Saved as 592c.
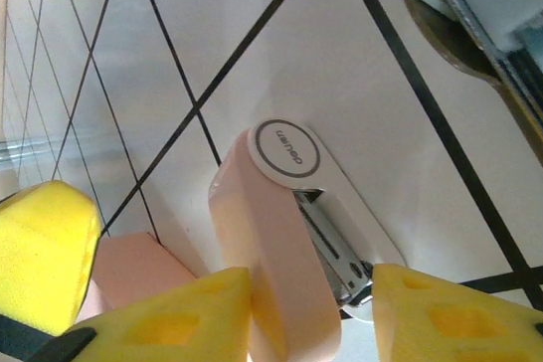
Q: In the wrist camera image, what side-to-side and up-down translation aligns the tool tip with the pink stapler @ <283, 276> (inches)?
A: Left 0.3 in, up 0.2 in
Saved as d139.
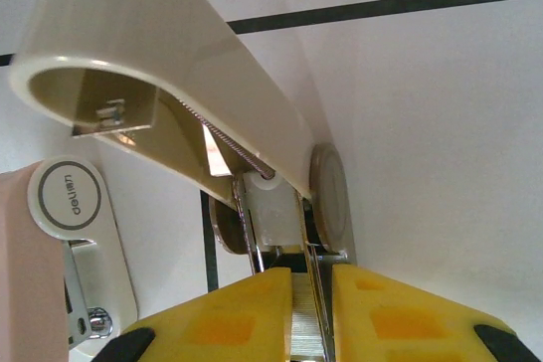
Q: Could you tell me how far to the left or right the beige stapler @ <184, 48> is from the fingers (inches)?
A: Left 0.6 in
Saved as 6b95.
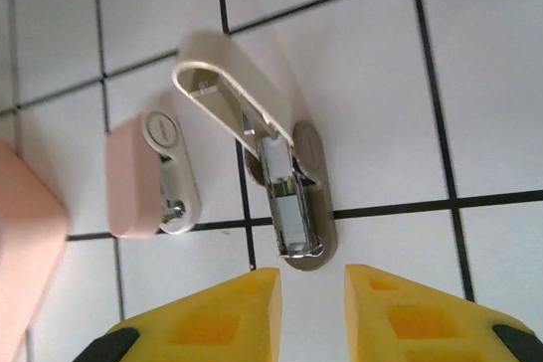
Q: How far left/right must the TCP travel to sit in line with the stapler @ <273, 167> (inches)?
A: Left 0.6 in
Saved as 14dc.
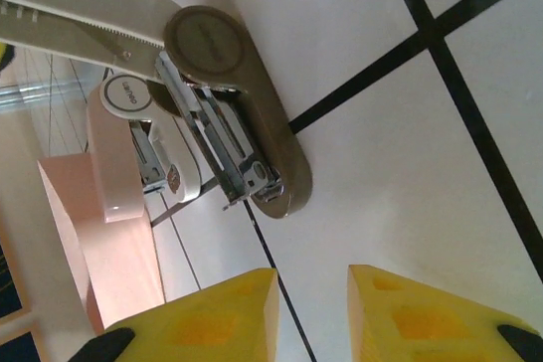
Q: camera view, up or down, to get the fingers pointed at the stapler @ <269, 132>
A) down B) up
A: B
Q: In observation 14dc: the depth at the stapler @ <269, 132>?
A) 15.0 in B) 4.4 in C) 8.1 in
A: B
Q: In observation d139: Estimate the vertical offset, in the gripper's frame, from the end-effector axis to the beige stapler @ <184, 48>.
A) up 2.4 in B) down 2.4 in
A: A
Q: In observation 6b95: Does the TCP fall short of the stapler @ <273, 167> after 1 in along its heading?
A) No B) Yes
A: B
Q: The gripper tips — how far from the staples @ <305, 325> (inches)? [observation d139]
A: 0.4 in
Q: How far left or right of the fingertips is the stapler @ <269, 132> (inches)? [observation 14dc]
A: Left 0.5 in
